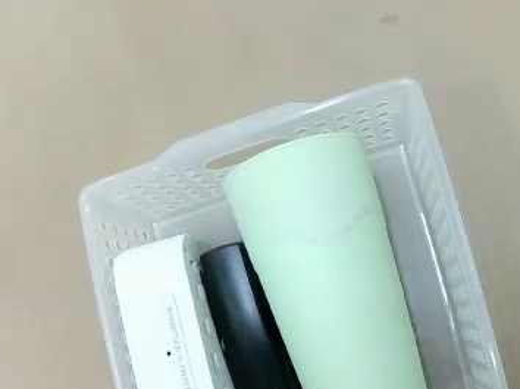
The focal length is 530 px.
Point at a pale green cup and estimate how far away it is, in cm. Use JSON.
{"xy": [303, 198], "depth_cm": 25.4}
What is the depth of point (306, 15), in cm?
33.4
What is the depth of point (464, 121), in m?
0.318
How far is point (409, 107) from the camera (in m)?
0.263
